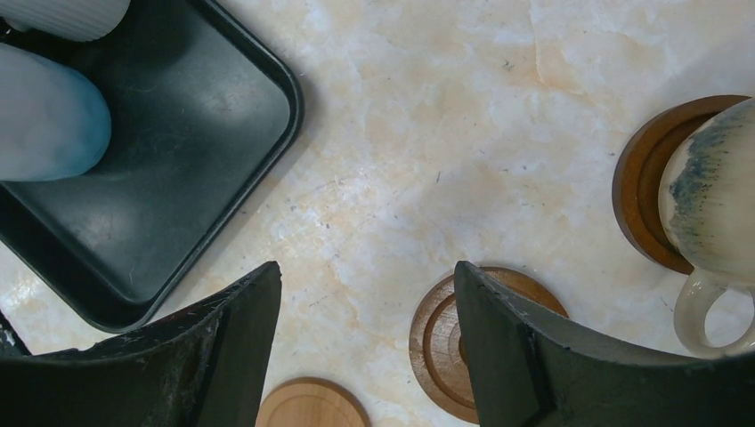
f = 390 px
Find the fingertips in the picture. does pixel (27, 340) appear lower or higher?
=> Pixel (27, 340) is lower in the picture.
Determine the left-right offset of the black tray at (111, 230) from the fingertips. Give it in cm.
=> Best guess: 20.5 cm left.
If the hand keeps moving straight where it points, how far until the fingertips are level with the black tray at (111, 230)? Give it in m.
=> Still 0.105 m.
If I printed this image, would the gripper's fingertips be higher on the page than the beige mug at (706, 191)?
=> No.
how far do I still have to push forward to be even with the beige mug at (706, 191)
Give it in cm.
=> Approximately 4.0 cm.
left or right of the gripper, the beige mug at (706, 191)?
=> It's right for the beige mug at (706, 191).
